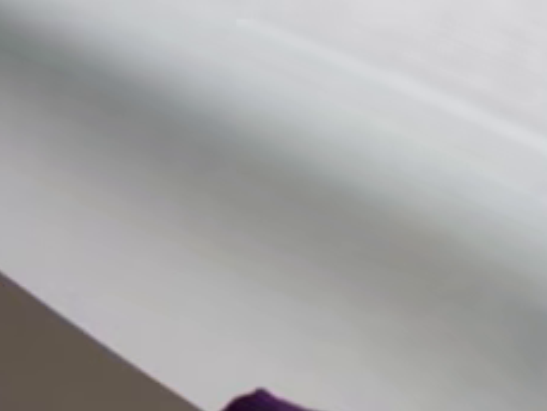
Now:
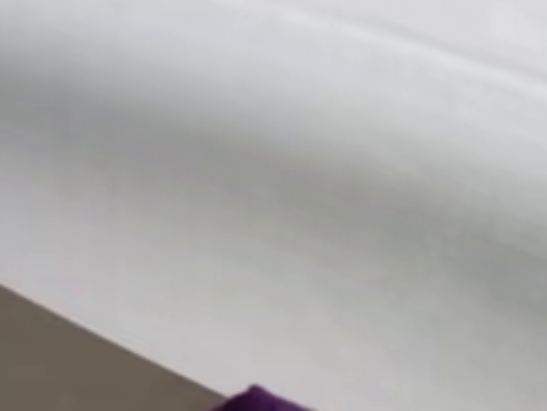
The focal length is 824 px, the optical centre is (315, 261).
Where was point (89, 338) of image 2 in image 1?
[125, 358]
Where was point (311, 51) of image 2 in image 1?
[377, 99]
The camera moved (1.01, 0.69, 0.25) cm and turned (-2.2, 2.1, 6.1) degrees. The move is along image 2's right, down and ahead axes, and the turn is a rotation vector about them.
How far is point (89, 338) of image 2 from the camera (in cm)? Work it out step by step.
Same point in image 1: (125, 358)
Lens distortion: too large to triangulate
Depth ≈ 49.9 cm
